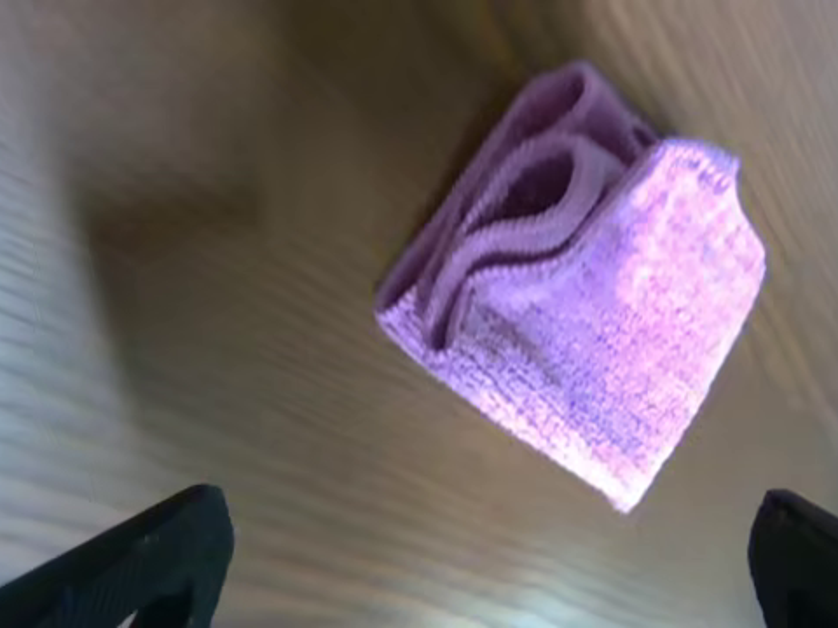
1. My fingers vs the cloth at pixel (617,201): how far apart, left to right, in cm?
right by 4 centimeters
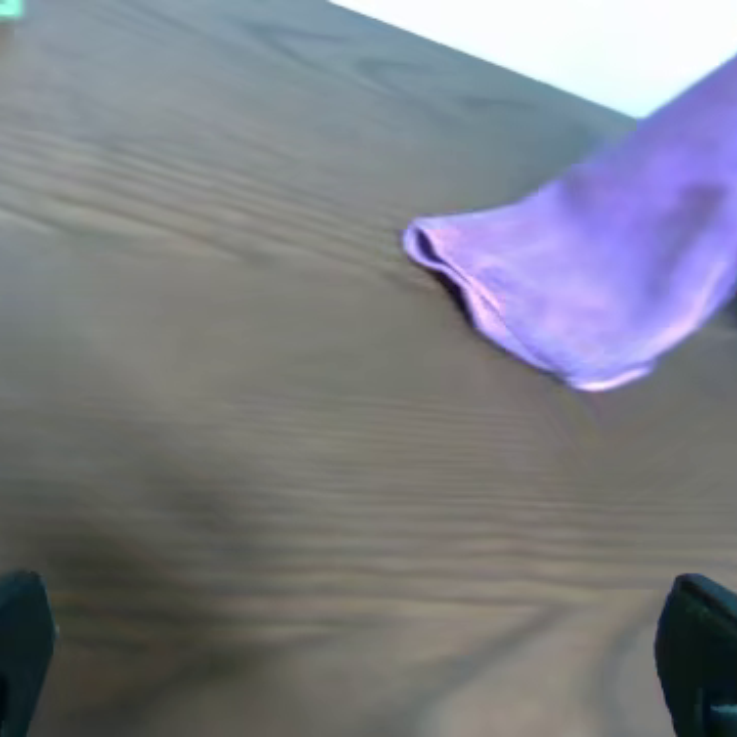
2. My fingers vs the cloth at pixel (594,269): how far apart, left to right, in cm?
right by 15 centimeters
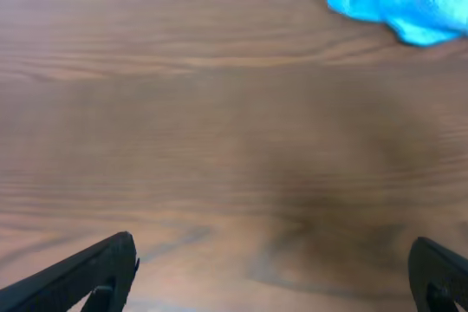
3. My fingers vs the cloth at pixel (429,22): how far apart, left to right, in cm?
right by 17 centimeters
